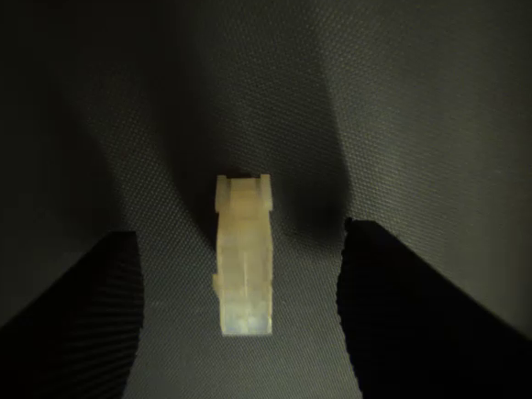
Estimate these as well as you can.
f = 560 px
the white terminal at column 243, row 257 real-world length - 4 centimeters
